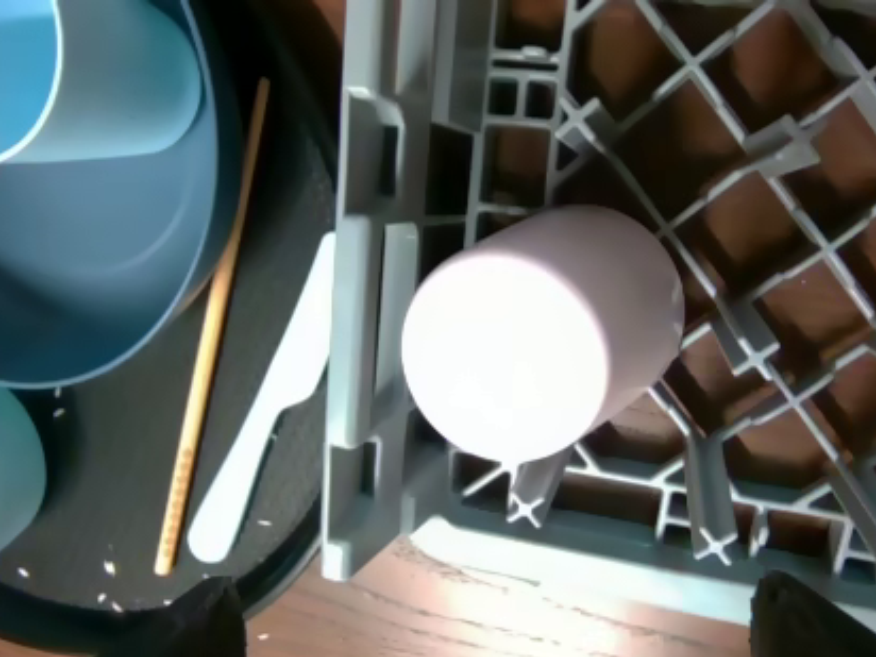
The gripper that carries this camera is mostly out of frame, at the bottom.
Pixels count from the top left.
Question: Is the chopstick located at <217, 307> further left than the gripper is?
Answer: yes

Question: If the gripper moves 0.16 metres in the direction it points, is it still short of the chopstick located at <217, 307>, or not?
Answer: yes

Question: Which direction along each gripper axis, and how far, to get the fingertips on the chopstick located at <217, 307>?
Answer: 0.126 metres to the left / 0.024 metres down / 0.211 metres forward

